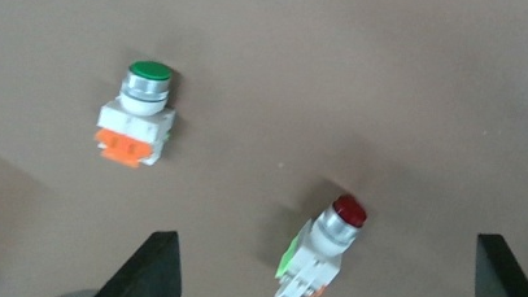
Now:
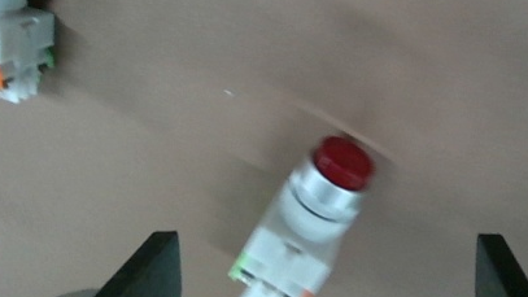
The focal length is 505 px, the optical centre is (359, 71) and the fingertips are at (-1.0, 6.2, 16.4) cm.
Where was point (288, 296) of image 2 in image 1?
[311, 287]
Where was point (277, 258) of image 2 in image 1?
[308, 264]
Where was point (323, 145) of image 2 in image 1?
[339, 199]
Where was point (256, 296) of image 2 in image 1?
[292, 287]
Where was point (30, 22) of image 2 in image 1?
[166, 117]
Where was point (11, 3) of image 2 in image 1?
[159, 107]
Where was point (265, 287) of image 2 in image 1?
[298, 281]
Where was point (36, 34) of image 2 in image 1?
[166, 123]
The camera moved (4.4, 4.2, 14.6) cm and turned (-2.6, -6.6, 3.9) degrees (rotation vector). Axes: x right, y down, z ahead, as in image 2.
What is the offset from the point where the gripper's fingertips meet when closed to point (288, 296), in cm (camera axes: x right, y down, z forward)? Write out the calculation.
Same point in image 1: (311, 287)
Lens distortion: small
Corrected for the turn = (311, 287) rotated by (2.6, 6.6, -3.9) degrees = (383, 261)
Disparity in x = 383 - 288 = 95 px
Pixels from centre = 383 - 359 = 24 px
Depth = (focal length * move right - pixels from centre * move ahead) / disparity = (505 * 4.4 - 24 * 14.6) / 95 = (2222 - 350.4) / 95 = 1871.6 / 95 = 19.7 cm
Right of the camera = (x - centre x) * depth / focal length = (288 - 359) * 19.7 / 505 = -2.8 cm
Down from the camera = (y - centre y) * depth / focal length = (296 - 71) * 19.7 / 505 = 8.8 cm
Offset = (right, down, depth) - fingertips = (-2.8, 8.8, 19.7) - (-1.0, 6.2, 16.4) = (-1.8, 2.6, 3.3) cm
Is that point where the fingertips would close? no
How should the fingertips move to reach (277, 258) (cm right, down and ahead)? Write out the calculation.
Same point in image 1: (308, 264)
Lens distortion: small
Corrected for the turn = (308, 264) rotated by (2.6, 6.6, -3.9) degrees = (379, 239)
Disparity in x = 379 - 277 = 102 px
Pixels from centre = 379 - 359 = 20 px
Depth = (focal length * move right - pixels from centre * move ahead) / disparity = (505 * 4.4 - 20 * 14.6) / 102 = (2222 - 292) / 102 = 1930 / 102 = 18.9 cm
Right of the camera = (x - centre x) * depth / focal length = (277 - 359) * 18.9 / 505 = -3.1 cm
Down from the camera = (y - centre y) * depth / focal length = (258 - 71) * 18.9 / 505 = 7.0 cm
Offset = (right, down, depth) - fingertips = (-3.1, 7.0, 18.9) - (-1.0, 6.2, 16.4) = (-2.1, 0.8, 2.5) cm
Is that point where the fingertips would close? no
